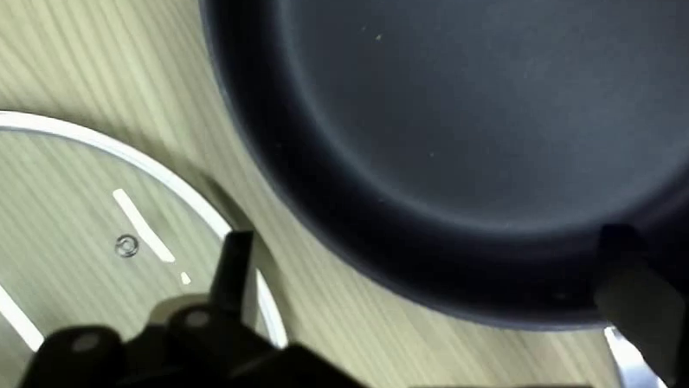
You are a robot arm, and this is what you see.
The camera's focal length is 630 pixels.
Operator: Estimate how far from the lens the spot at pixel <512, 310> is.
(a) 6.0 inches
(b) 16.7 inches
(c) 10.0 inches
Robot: (c)
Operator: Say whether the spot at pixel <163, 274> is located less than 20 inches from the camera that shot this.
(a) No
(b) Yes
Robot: (b)
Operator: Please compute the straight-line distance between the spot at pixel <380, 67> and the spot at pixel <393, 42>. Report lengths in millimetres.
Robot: 13 millimetres.
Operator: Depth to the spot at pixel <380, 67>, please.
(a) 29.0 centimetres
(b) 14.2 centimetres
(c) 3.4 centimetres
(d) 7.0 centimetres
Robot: (a)
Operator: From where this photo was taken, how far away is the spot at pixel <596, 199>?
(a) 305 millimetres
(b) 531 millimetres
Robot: (a)
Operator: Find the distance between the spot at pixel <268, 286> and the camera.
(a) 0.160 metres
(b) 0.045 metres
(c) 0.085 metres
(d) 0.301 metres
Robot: (d)
